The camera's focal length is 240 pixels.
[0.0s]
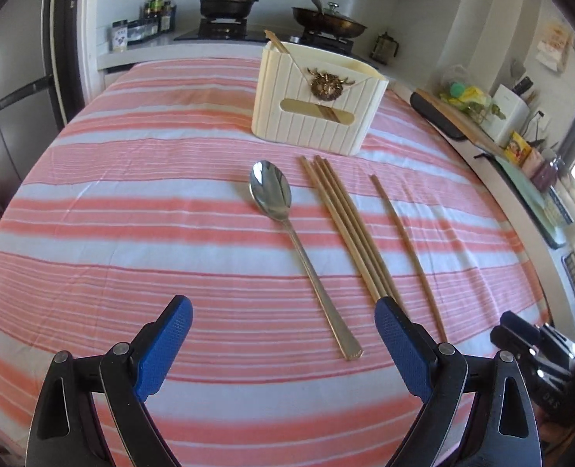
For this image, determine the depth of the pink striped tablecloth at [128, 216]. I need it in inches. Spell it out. Seven inches
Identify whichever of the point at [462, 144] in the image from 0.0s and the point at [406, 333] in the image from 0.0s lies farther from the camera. The point at [462, 144] in the image from 0.0s
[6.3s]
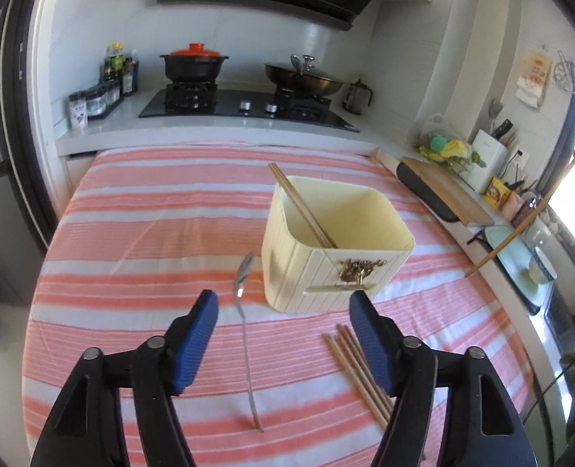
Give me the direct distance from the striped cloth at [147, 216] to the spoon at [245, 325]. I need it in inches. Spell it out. Ten inches
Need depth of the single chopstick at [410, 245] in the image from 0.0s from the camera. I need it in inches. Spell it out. Ten inches
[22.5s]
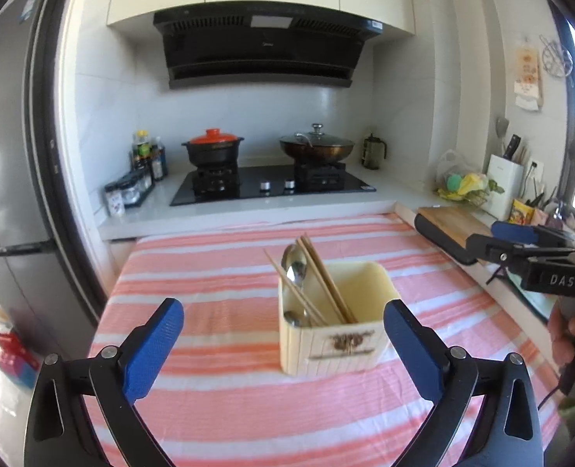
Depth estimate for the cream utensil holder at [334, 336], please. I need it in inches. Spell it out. Ten inches
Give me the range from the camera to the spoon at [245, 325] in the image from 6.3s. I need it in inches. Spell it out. Eleven inches
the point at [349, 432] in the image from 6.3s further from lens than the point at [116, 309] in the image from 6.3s No
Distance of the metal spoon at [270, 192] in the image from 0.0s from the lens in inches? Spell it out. Nine inches
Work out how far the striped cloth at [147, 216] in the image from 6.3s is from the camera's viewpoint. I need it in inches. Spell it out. Fourteen inches
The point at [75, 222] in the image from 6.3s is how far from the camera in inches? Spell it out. Twelve inches
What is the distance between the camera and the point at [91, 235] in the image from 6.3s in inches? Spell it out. Eleven inches
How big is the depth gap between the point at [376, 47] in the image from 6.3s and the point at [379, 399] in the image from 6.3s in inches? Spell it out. Twenty-seven inches
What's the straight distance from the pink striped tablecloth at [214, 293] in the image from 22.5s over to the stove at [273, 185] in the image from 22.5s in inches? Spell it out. Twenty-one inches
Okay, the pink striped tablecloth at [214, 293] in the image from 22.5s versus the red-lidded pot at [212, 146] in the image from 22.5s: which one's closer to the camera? The pink striped tablecloth
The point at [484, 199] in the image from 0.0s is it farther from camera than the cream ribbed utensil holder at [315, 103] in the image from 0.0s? Yes
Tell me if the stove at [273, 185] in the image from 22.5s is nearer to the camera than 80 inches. Yes
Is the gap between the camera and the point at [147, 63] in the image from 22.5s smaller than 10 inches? No
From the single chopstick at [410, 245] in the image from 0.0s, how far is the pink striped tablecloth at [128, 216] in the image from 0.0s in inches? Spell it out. Twelve inches
